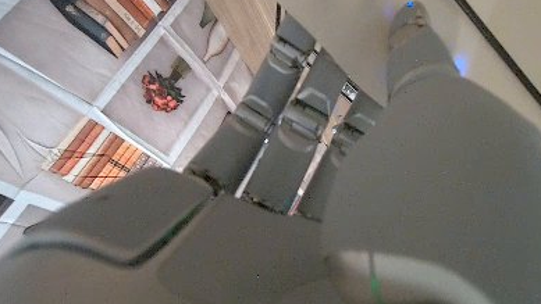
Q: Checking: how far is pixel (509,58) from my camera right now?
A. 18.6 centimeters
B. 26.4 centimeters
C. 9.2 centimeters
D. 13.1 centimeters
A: D
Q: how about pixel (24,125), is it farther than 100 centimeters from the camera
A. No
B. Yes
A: A
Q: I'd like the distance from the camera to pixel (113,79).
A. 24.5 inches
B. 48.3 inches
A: A
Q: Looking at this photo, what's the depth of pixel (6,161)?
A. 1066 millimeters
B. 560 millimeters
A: B
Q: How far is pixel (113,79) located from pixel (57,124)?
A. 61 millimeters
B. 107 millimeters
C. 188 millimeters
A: B
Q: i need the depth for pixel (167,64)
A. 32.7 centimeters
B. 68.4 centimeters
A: B
